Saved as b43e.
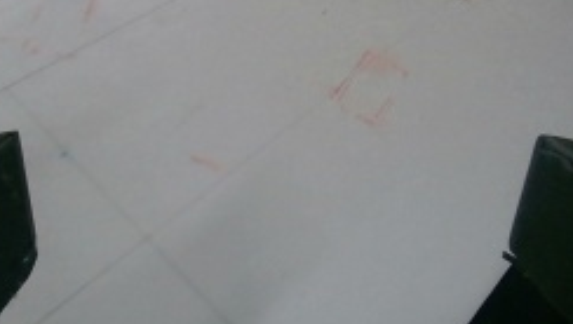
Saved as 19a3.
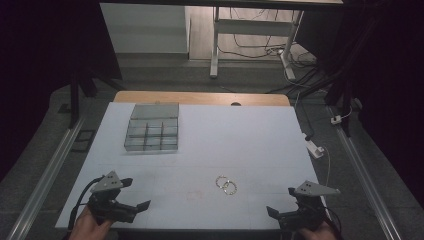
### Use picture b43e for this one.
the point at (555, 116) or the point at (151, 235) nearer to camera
The point at (151, 235)

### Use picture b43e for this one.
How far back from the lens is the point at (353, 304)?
192 mm

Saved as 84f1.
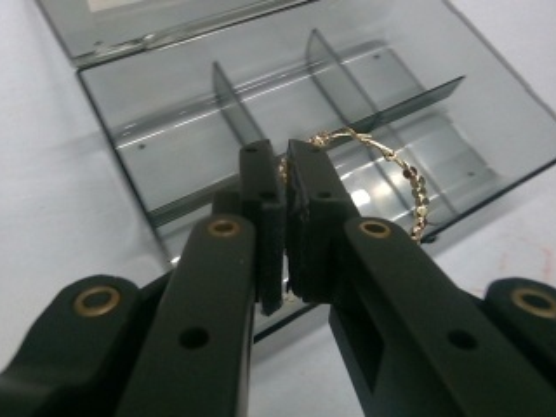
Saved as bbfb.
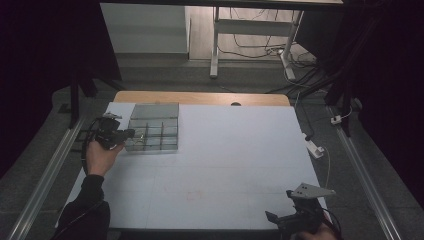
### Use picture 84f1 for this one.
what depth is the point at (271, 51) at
222 mm

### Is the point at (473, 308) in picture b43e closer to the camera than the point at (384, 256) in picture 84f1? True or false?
False

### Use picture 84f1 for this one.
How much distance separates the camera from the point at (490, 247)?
197 mm

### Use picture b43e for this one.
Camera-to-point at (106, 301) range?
169 mm

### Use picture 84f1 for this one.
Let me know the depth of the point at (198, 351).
51 mm

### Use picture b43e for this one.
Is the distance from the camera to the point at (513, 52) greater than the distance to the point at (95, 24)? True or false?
True

